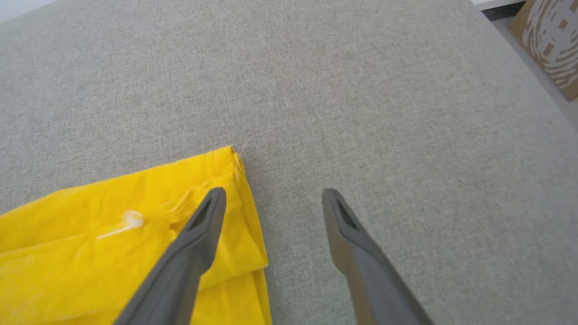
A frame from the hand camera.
Point (272,102) to point (373,179), how far?
1. 87 mm
2. 47 mm
1

From point (450,288), how far is point (532,286)?
1. 19 mm
2. 30 mm
3. 46 mm
4. 12 mm
3

Point (450,288) closer than 67 mm to the lens?
1. Yes
2. No
2

